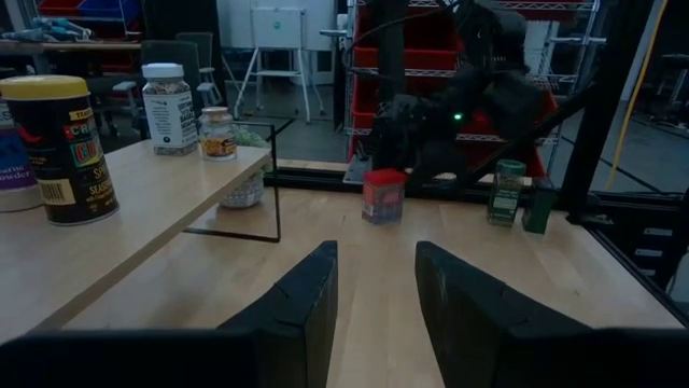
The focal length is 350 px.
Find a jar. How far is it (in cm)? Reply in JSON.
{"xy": [168, 102], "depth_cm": 41.1}
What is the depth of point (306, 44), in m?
4.805
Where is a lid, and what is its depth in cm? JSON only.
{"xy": [156, 70], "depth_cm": 40.4}
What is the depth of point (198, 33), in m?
3.277
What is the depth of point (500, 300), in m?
0.068
